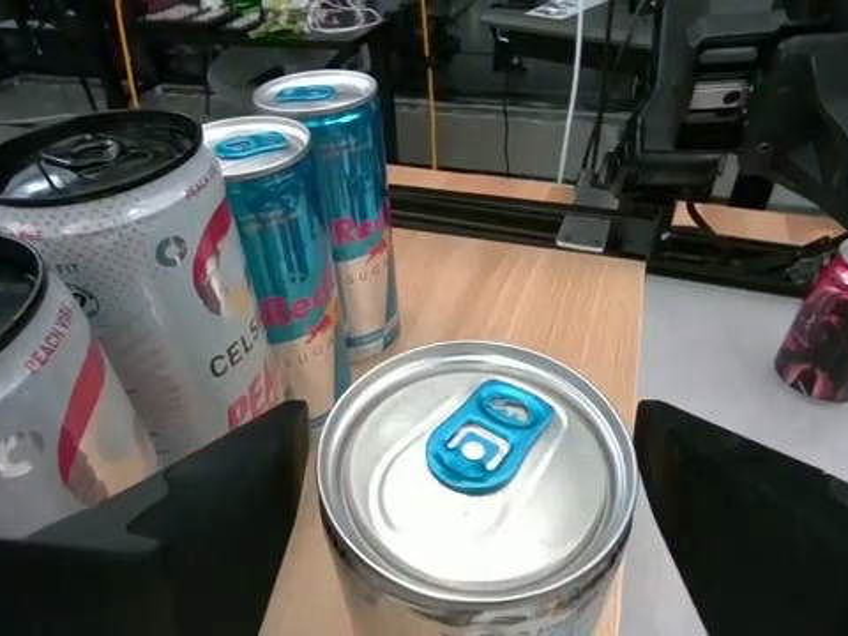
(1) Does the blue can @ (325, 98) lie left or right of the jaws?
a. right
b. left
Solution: b.
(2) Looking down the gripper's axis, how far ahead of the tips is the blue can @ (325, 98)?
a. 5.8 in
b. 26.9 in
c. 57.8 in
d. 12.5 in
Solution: a.
